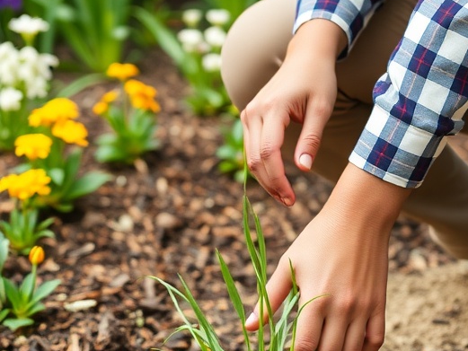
Checking: how far is the shirt cuff at (396, 150) from my camera right now, in metres?
1.40 metres
